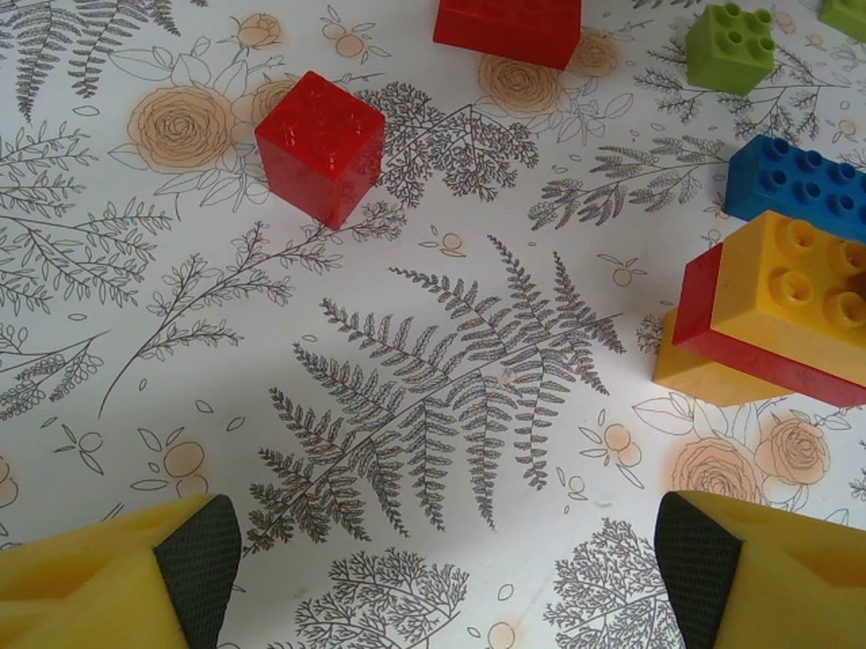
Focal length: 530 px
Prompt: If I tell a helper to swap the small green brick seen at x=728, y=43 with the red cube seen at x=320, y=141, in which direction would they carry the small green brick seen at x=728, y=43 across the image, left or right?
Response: left

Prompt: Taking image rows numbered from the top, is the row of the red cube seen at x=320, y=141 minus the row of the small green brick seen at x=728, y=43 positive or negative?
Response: positive

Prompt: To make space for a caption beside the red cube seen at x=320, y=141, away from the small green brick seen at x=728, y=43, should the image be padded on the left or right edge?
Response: left

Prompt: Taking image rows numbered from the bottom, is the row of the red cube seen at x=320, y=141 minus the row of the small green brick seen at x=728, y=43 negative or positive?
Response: negative

